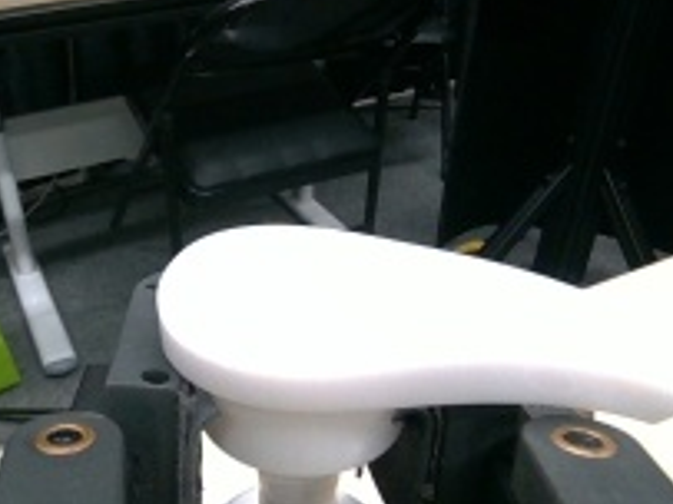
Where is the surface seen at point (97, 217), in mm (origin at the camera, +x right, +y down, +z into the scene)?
(-632, -94, 1834)

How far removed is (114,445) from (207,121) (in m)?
1.301

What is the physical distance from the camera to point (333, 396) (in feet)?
0.256

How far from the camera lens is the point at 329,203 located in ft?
6.197

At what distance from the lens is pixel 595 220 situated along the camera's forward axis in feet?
5.181

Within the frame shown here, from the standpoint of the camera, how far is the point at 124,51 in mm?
1679

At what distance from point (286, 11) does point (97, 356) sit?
771mm

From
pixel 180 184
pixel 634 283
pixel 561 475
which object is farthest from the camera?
pixel 180 184

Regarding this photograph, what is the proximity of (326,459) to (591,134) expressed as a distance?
1490mm

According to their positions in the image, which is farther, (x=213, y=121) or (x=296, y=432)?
(x=213, y=121)

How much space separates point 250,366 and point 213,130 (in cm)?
126.6

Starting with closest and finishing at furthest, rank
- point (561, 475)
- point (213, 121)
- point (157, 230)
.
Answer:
point (561, 475)
point (213, 121)
point (157, 230)

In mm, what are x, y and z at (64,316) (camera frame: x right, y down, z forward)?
(-589, 139, 1482)

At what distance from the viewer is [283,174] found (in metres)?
1.266

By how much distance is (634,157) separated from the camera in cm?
150.9

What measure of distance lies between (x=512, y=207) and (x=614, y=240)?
32.0cm

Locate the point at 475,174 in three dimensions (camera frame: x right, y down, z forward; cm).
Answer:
(25.5, -14.6, 143.8)

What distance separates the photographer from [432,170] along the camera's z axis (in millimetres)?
2164

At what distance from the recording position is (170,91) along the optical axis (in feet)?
3.498

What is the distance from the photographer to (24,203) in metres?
1.782

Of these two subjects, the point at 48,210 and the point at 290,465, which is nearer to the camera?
the point at 290,465

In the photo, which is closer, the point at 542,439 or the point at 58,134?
the point at 542,439

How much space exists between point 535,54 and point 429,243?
0.587 m
